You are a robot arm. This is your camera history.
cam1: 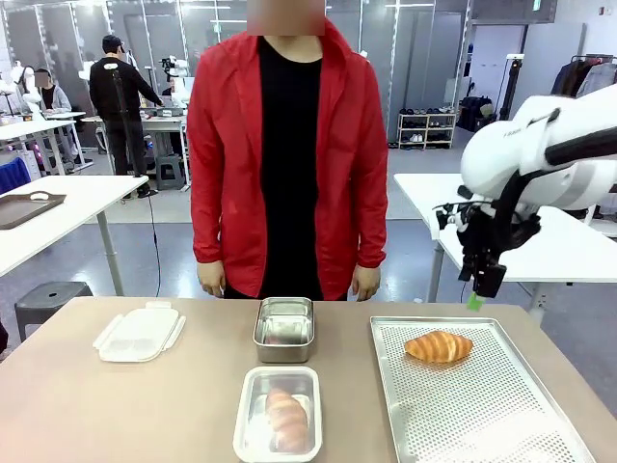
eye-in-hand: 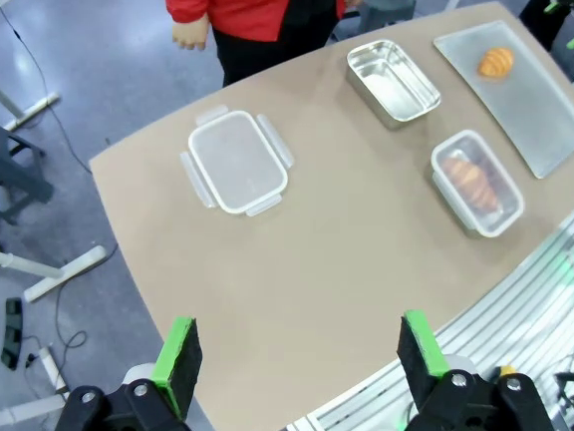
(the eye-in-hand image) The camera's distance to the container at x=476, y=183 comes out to 607 millimeters.
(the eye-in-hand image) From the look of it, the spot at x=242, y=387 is 535 millimeters from the camera.
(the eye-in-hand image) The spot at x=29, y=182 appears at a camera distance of 1319 millimeters.
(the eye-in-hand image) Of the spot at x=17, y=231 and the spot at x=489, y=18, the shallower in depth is the spot at x=489, y=18.
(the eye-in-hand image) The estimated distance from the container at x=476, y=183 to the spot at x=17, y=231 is 1905 millimeters.
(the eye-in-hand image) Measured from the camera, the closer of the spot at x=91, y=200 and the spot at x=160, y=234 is the spot at x=160, y=234.
